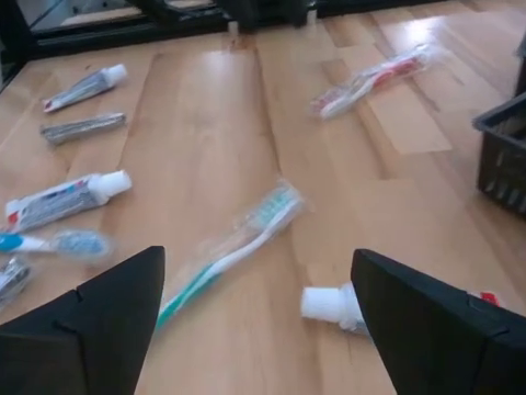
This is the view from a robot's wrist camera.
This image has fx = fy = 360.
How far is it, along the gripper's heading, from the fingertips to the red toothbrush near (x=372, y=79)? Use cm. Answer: Around 26.1 cm to go.
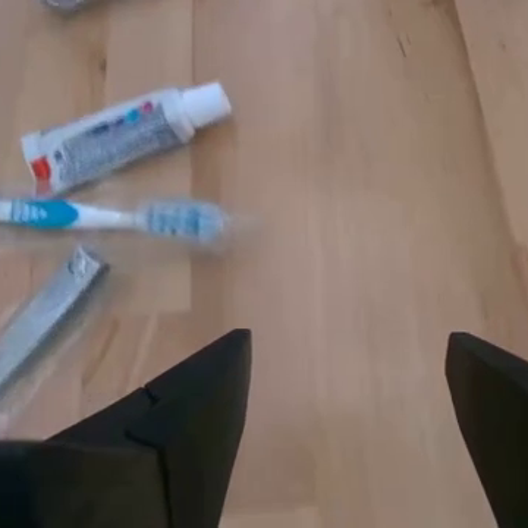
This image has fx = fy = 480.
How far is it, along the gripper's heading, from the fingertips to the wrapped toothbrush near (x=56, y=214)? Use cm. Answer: Around 10.8 cm to go.
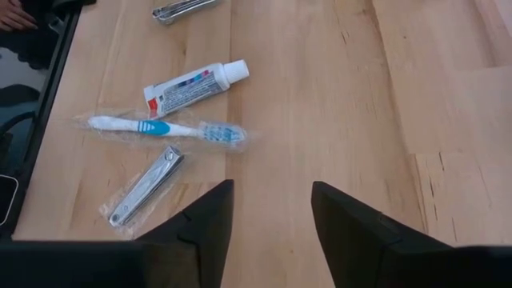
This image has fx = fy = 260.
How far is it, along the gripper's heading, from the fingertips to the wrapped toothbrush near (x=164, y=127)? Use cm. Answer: Around 12.1 cm to go.
